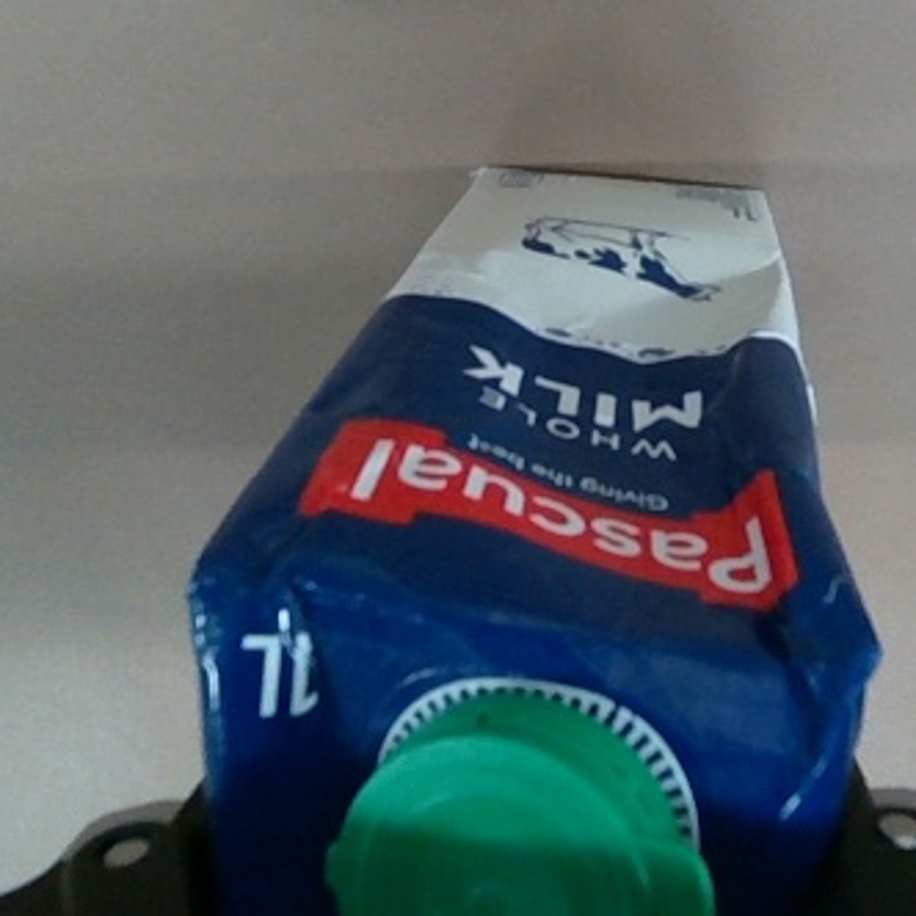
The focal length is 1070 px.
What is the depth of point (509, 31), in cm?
25.3
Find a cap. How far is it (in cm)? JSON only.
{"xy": [522, 870], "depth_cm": 10.5}
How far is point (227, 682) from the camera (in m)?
0.114
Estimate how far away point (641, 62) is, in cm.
25.5
